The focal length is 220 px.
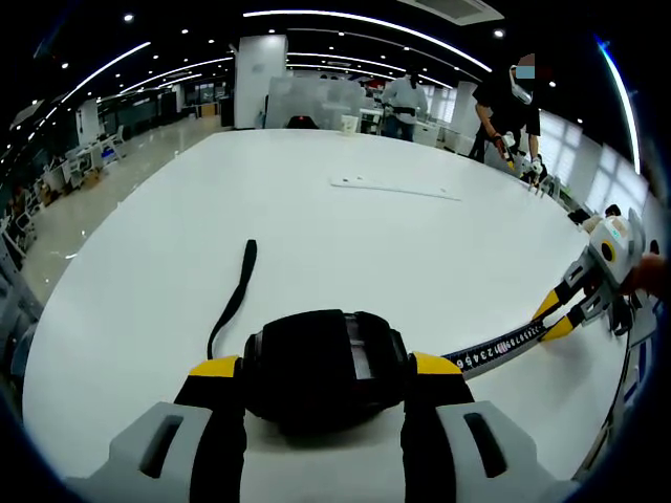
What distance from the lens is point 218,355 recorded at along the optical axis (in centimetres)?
15.2

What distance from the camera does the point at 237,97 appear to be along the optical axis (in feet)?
11.670

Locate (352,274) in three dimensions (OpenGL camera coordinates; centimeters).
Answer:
(2.4, -1.9, -23.7)

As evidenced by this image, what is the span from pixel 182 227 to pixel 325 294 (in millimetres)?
233

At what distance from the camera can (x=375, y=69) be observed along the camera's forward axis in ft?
14.400

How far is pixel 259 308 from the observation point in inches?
7.62

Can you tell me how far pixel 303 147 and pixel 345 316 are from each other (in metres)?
0.642

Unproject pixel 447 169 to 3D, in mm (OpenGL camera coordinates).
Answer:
(411, 307, -662)

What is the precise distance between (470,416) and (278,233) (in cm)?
27.0

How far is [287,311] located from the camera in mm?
195

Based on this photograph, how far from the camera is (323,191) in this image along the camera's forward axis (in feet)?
1.255

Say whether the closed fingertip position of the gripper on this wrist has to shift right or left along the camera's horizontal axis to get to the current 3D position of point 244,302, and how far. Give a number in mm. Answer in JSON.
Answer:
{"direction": "left", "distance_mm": 85}

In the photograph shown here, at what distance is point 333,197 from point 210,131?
478.6 centimetres

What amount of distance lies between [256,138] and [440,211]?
66.8 cm

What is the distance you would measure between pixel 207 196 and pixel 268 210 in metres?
0.137

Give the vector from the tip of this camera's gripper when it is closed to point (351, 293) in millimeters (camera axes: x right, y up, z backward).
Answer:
(17, 21, -102)

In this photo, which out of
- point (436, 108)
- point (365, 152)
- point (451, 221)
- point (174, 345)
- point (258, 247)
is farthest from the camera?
point (436, 108)

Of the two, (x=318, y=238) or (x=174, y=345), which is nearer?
(x=174, y=345)

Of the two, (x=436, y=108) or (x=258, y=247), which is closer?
(x=258, y=247)

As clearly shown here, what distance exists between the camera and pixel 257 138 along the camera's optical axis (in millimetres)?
698

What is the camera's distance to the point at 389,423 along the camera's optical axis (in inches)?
4.92

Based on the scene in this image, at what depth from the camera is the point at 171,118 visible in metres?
3.494

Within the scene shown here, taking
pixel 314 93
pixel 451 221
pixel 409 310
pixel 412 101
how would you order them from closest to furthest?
pixel 409 310, pixel 451 221, pixel 314 93, pixel 412 101

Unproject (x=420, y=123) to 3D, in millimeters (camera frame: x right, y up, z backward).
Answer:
(1392, 2050, -2764)

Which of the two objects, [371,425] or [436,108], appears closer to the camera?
[371,425]

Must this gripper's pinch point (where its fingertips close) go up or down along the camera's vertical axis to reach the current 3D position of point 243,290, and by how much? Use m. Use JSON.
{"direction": "up", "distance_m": 0.025}

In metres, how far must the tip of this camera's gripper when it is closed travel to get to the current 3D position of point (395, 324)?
0.097
